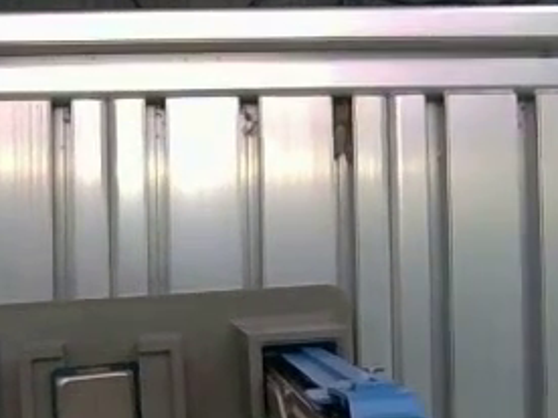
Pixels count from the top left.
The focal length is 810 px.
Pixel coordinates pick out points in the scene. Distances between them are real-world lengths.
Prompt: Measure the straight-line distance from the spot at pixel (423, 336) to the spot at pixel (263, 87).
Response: The spot at pixel (263, 87) lies at a distance from the spot at pixel (423, 336) of about 12.6 cm.

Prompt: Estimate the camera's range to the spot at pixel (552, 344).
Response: The spot at pixel (552, 344) is at a depth of 35.9 cm.

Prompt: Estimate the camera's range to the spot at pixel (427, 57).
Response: The spot at pixel (427, 57) sits 36.0 cm from the camera.

